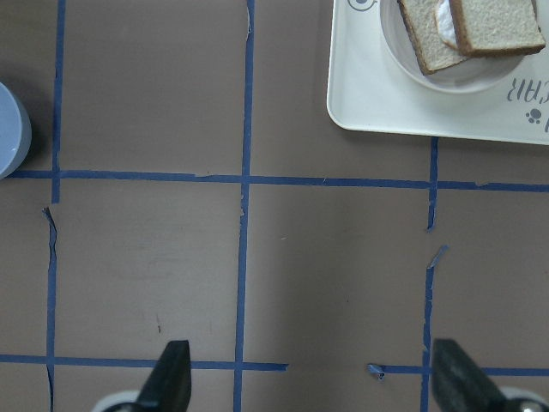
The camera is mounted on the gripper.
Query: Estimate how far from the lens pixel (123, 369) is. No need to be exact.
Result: approx. 0.50 metres
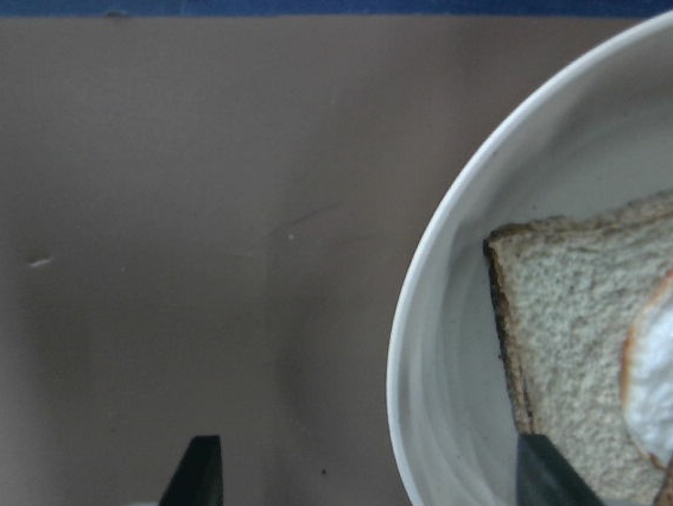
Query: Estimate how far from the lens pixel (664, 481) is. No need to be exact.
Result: approx. 0.14 metres
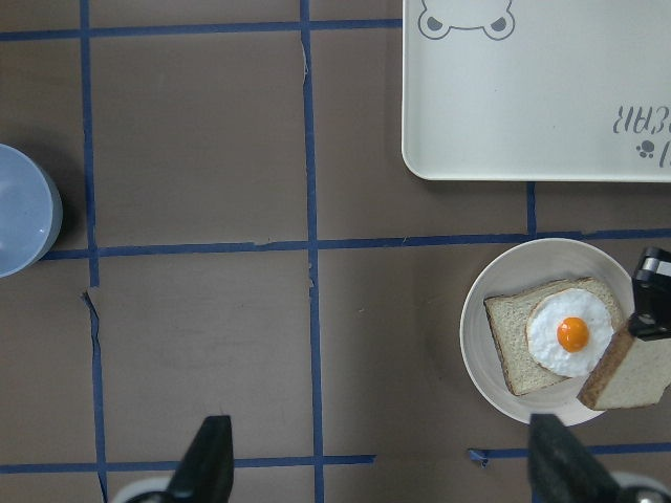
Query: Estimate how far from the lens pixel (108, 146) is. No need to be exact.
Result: approx. 0.53 metres
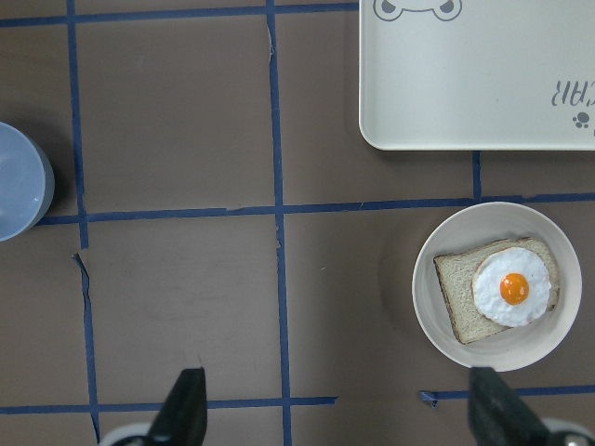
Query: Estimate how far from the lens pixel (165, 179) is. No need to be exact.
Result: approx. 0.52 metres
